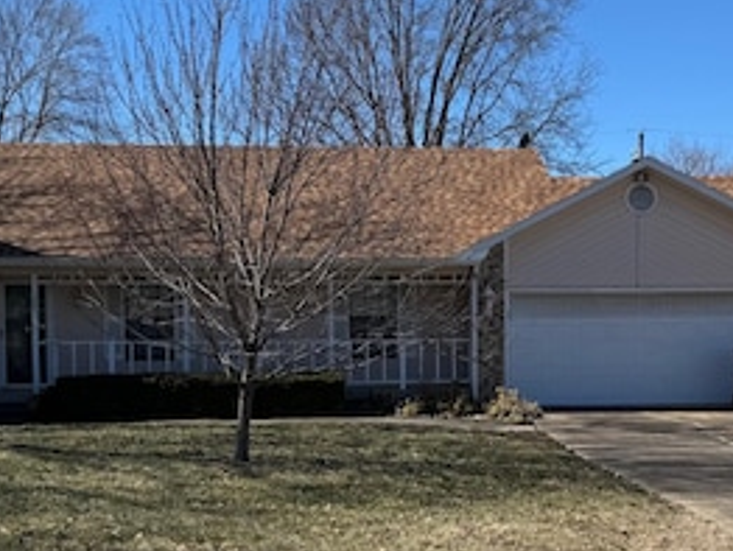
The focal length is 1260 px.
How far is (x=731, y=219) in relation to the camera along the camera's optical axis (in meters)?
23.8

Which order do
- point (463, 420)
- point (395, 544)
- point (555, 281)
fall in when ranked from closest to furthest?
point (395, 544), point (463, 420), point (555, 281)

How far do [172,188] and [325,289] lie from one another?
3247 mm

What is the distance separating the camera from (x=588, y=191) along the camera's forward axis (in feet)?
75.8

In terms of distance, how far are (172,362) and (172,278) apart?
1102 centimetres

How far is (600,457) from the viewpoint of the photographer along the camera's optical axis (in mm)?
15397

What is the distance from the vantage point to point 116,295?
2329 cm

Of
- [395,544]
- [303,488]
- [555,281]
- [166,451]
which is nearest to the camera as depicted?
[395,544]

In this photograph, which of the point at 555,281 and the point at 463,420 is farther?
the point at 555,281

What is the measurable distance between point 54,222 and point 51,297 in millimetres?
1390

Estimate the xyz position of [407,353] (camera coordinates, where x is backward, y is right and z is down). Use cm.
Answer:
(-2389, 78, 150)

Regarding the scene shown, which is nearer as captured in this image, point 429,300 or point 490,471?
point 490,471

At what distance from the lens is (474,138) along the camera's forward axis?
40745 millimetres

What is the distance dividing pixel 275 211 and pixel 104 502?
3.34 m

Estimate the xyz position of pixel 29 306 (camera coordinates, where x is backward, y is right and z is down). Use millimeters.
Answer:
(-23387, -6181, 583)

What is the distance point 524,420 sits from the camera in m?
20.3

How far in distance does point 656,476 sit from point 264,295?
4.70 m

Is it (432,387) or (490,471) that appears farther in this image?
(432,387)

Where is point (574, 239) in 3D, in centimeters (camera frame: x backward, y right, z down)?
(-2372, 392, -67)

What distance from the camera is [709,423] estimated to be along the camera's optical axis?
66.5ft

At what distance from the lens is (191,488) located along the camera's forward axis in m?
11.6

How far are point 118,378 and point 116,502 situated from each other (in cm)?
1080

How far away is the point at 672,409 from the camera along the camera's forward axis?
23.1 meters
